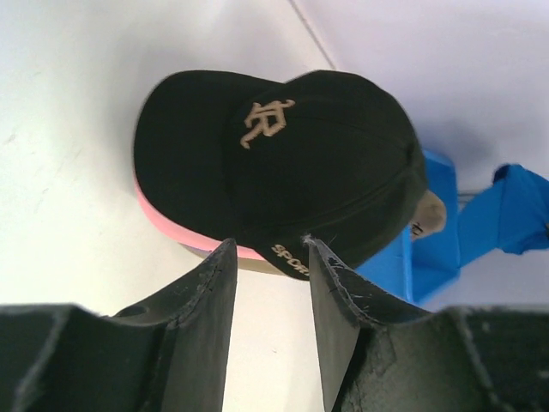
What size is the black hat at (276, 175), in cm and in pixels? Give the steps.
True span ≈ 23.8 cm
Endpoints: (135, 175), (425, 175)
Span in pixels = 425 − 135 = 290 px
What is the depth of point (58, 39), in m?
0.295
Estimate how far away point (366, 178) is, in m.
0.234
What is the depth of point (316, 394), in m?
0.568
